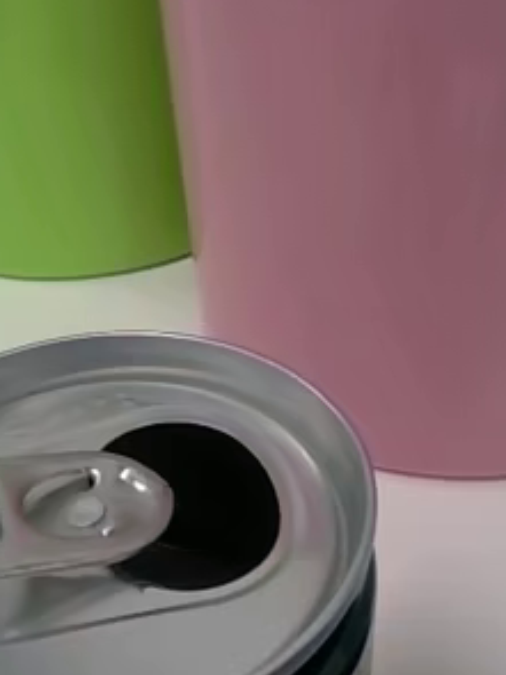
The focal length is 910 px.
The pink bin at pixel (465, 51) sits 17 cm from the camera.
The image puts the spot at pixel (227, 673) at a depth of 7 cm.
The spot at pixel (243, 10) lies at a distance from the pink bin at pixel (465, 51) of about 5 cm.
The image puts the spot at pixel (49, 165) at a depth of 30 cm.
